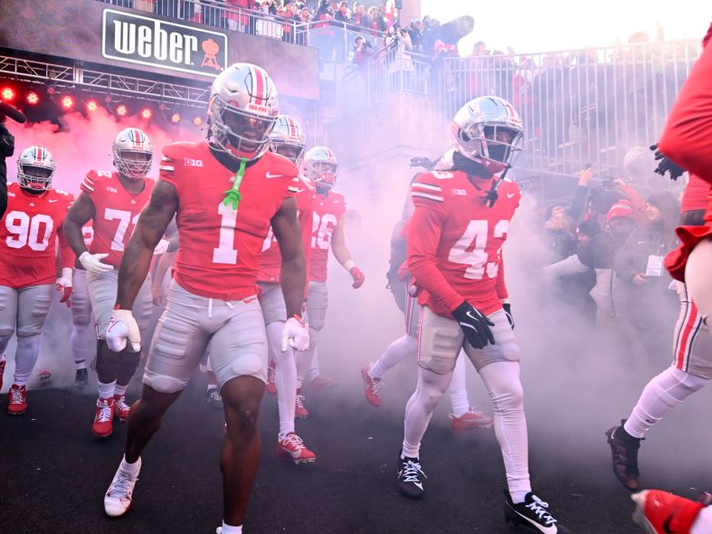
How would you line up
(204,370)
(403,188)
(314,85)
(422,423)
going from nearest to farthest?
(422,423), (204,370), (403,188), (314,85)

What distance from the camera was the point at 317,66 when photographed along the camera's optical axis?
596 inches

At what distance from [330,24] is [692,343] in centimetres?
1505

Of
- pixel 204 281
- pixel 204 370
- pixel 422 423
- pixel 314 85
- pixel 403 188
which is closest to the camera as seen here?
pixel 204 281

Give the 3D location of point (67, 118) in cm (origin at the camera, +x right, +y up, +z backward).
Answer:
(-697, 365, -1557)

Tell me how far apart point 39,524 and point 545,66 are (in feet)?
38.0

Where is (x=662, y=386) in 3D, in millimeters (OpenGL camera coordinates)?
(1866, -721, -3677)

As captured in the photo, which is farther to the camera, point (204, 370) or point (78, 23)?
point (78, 23)

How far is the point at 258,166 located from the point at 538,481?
273 centimetres

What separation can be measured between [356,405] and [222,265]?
325cm

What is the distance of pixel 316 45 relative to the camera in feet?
53.9

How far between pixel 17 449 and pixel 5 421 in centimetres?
83

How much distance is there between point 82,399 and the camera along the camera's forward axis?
6.37 metres

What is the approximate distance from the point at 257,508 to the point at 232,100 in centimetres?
237

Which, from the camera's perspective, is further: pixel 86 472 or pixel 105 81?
pixel 105 81

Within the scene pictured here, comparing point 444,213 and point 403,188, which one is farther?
point 403,188

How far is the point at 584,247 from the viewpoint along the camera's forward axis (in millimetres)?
7132

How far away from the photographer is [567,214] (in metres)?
8.28

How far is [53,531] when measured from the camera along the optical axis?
3556 mm

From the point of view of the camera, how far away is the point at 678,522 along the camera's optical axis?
191cm

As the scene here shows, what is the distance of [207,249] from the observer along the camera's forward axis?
336 cm

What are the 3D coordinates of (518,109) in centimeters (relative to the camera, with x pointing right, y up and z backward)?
(338, 328, -1249)

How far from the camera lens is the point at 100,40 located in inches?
518
